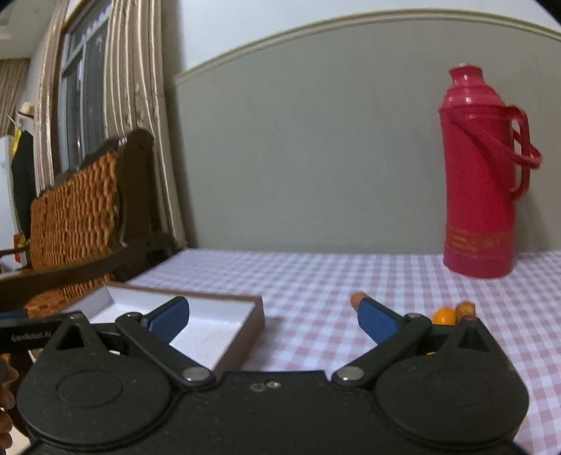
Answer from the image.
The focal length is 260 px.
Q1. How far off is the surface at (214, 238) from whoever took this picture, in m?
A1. 0.77 m

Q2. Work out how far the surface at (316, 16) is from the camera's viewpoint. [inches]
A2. 18 in

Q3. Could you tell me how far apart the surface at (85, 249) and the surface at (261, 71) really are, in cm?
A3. 78 cm

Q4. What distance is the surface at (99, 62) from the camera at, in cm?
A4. 102 cm

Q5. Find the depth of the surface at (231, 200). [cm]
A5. 70 cm

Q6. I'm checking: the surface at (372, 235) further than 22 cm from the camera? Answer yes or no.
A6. yes

